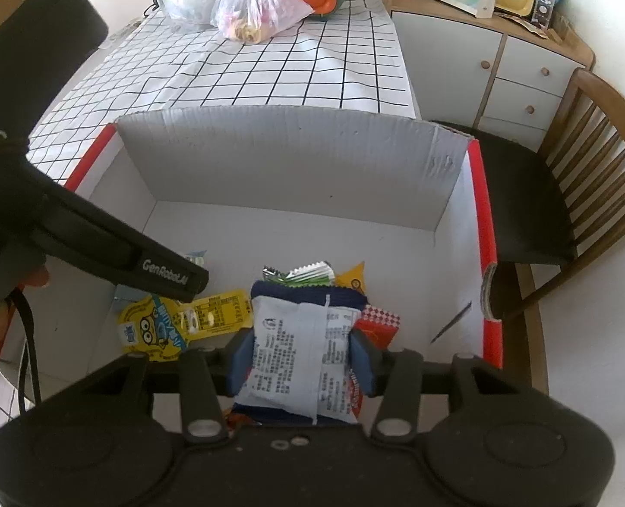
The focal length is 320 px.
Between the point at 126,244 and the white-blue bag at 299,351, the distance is 3in.
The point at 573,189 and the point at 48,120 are 50in apart.
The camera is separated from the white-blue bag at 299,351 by 5in.
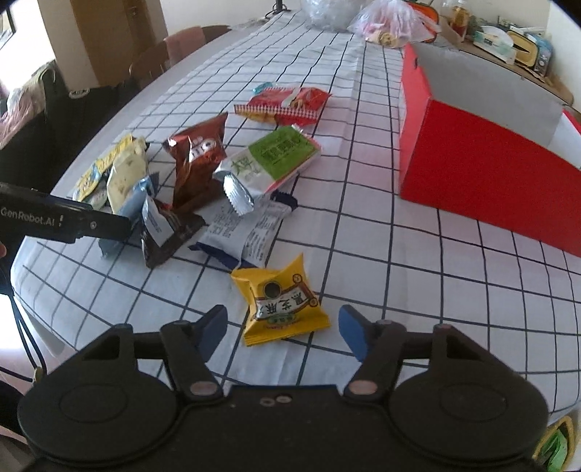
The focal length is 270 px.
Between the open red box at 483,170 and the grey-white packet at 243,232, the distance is 8in.
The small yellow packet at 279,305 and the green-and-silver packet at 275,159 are 5in apart.
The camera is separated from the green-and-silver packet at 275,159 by 9in.
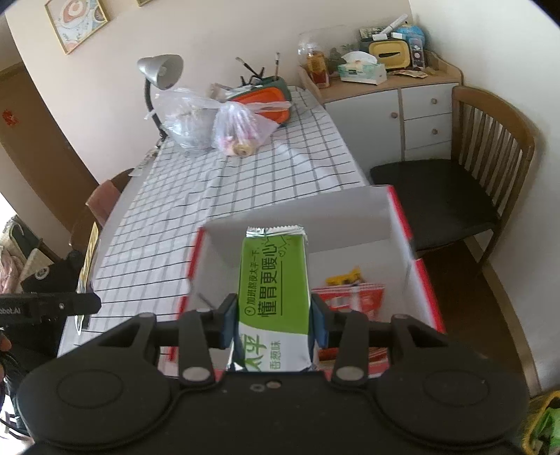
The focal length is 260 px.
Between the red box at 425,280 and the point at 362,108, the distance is 31in.
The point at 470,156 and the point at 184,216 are 42in apart.
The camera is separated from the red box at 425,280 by 9in.
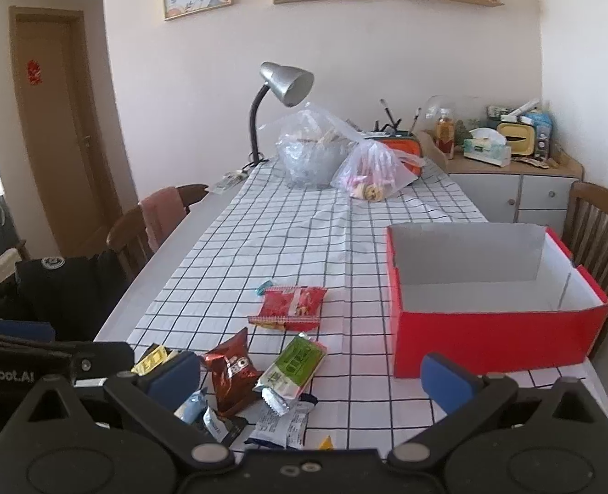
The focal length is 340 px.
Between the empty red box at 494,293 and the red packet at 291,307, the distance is 13in.
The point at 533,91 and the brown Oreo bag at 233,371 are 62in apart.
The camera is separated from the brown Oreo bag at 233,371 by 14in.
